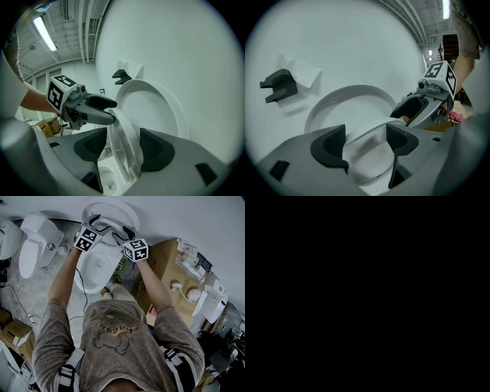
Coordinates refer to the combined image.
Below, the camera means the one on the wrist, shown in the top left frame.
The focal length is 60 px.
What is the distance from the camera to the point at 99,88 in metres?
2.43

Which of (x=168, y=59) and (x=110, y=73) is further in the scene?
(x=110, y=73)

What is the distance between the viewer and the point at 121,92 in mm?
271

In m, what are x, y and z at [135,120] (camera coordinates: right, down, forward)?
(0.051, 0.088, 0.223)

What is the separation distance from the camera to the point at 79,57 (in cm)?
184.8

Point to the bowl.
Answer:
(107,179)

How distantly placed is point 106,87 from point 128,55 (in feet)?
3.16

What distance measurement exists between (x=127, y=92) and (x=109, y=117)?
0.15 metres

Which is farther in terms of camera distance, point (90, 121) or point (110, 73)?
point (110, 73)

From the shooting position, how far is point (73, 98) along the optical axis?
0.383ft

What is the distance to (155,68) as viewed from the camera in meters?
0.25

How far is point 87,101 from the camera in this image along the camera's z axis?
0.475 ft

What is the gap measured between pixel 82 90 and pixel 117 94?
163 millimetres

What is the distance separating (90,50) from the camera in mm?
1671

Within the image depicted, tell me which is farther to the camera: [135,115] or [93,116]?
[135,115]

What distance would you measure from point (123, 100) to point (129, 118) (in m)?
0.09

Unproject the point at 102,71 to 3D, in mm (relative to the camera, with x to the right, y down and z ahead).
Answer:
(-473, -662, 1261)

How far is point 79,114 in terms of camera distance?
11.5cm
